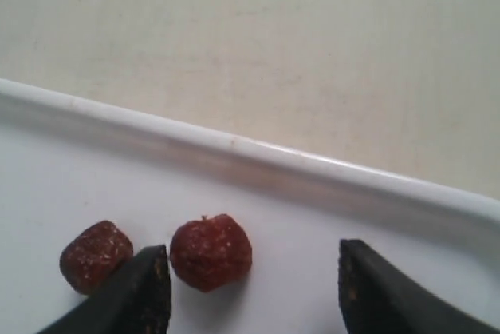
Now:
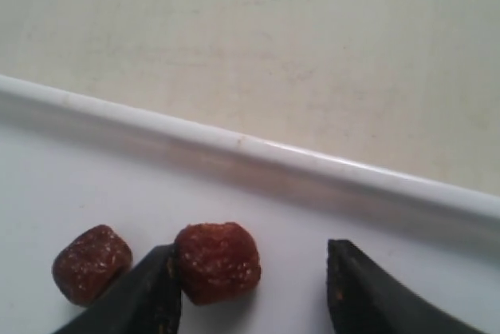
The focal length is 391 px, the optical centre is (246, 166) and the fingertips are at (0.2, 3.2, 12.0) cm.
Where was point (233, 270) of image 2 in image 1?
[227, 260]
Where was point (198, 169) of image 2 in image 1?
[194, 169]
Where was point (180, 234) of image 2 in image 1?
[178, 228]
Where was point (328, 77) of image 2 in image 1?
[315, 82]
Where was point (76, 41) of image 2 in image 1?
[80, 48]
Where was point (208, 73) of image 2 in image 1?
[204, 79]
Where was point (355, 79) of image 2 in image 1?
[339, 84]
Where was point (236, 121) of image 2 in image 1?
[230, 122]
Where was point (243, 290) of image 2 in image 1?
[237, 278]
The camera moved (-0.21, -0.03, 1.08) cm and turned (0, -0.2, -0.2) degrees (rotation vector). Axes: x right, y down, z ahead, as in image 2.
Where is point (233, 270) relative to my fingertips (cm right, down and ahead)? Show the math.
Match in image 1: (227, 260)
Lens distortion: small
Without the rotation = (227, 260) rotated by (0, 0.2, 0.2) degrees = (228, 260)
Shift in y = 260 - 270 = -10 px
Pixels from centre = 260 - 166 = 94 px
Depth = (focal length * move down - pixels from centre * move ahead) / shift = (391 * (-0.03) - 94 * 1.08) / (-10) = (-11.73 - 101.52) / (-10) = -113.25 / (-10) = 11.3 cm
Right of the camera = (x - centre x) * depth / focal length = (233 - 246) * 11.3 / 391 = -0.4 cm
Down from the camera = (y - centre y) * depth / focal length = (270 - 166) * 11.3 / 391 = 3.0 cm
Offset = (right, down, depth) - fingertips = (-0.4, 3.0, 11.3) - (0.2, 3.2, 12.0) = (-0.6, -0.2, -0.7) cm
Would the fingertips close on that exact spot? yes
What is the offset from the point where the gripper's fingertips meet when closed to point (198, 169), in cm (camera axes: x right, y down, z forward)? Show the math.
Match in image 1: (194, 169)
Lens distortion: small
Without the rotation = (194, 169) rotated by (0, 0.2, 0.2) degrees = (195, 169)
Shift in x = 195 - 198 = -3 px, too small to triangulate
Depth by eye ≈ 14.4 cm
Right of the camera = (x - centre x) * depth / focal length = (198 - 246) * 14.4 / 391 = -1.8 cm
Down from the camera = (y - centre y) * depth / focal length = (169 - 166) * 14.4 / 391 = 0.1 cm
Offset = (right, down, depth) - fingertips = (-1.8, 0.1, 14.4) - (0.2, 3.2, 12.0) = (-2.0, -3.1, 2.4) cm
Would the fingertips close on that exact spot? no
